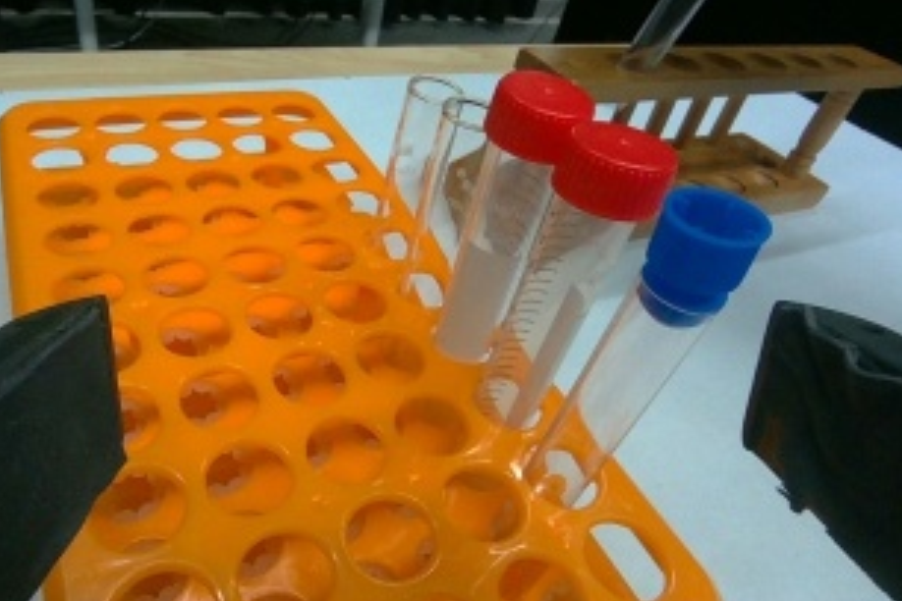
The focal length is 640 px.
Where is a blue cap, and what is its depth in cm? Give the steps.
Pixel: (711, 231)
Opposite edges: (664, 322), (729, 193)
Apparent size = √((729 - 664)² + (322 - 193)²) = 144 px
Physical size ≈ 2.3 cm
Distance from the camera = focal length × physical size / apparent size = 640 × 2.3 / 144 = 10.2 cm
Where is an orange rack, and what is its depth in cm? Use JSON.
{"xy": [322, 519], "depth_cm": 13.0}
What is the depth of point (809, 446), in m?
0.075
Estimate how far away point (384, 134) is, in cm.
36.7
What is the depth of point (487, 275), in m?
0.152
